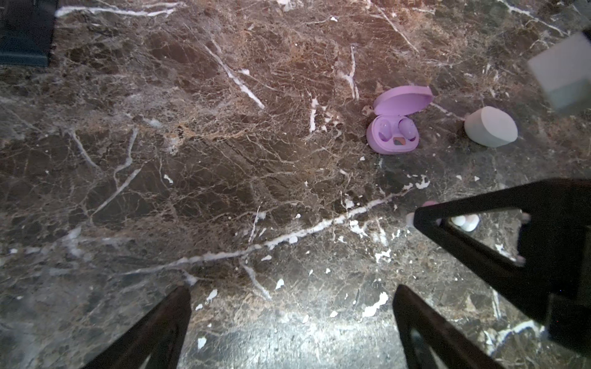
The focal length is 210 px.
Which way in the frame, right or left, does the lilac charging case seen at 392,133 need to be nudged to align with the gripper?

Left

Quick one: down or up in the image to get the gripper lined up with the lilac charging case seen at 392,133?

Up

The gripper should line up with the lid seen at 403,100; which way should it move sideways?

Right

